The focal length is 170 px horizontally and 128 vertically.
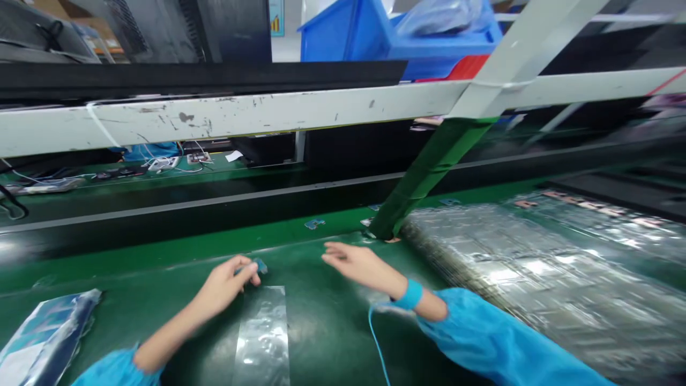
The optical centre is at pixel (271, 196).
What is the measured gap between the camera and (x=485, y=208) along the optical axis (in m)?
0.521

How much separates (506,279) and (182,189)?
1606mm

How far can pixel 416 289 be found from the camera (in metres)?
0.261

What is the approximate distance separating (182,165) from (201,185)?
0.292 meters

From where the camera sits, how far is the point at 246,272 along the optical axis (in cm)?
32.1

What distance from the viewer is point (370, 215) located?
23.41 inches

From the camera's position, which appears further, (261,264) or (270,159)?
(270,159)

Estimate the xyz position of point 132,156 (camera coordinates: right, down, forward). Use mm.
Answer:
(-1190, -452, 1454)

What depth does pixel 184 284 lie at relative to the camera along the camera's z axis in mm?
426

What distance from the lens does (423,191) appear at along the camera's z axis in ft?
1.142

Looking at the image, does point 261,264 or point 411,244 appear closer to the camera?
point 261,264

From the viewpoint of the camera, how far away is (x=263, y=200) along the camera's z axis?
1.046 m

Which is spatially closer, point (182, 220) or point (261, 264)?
point (261, 264)

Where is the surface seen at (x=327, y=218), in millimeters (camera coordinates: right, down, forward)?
(196, 102, 597)

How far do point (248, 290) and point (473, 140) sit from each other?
56.0cm

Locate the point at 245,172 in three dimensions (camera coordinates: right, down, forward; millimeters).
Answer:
(-153, -182, 986)

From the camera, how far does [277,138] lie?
914 millimetres

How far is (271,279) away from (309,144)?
0.826 meters

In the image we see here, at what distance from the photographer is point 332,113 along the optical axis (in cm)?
22.2

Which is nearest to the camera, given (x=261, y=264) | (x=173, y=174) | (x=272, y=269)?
(x=261, y=264)

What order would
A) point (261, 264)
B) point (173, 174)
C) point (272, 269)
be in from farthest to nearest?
point (173, 174) > point (272, 269) > point (261, 264)

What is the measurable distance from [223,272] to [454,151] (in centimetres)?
46.9

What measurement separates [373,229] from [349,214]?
124mm
